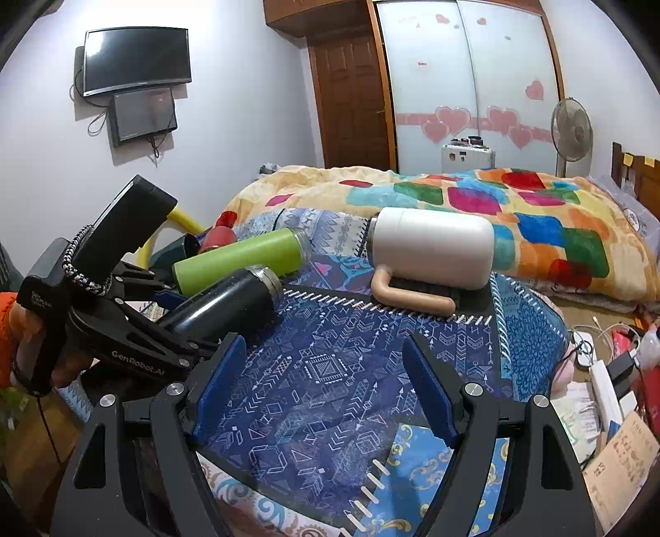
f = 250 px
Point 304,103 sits 237.6 centimetres from the camera.
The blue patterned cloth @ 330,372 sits 19.7 centimetres from the camera.
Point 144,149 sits 102.1 centimetres from the camera.
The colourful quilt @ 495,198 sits 61.9 centimetres from the camera.
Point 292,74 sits 208.7 centimetres from the camera.
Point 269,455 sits 13.4 centimetres from the camera.
